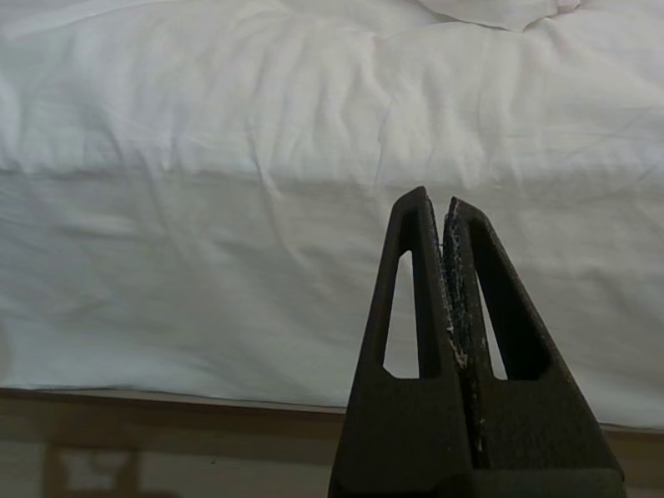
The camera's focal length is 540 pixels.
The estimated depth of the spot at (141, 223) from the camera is 38 cm.
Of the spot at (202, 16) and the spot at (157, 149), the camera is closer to the spot at (157, 149).
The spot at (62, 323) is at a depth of 46 cm.
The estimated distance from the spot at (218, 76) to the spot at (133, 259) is 14 cm.
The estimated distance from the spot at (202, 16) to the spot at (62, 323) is 26 cm.
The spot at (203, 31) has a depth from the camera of 39 cm.
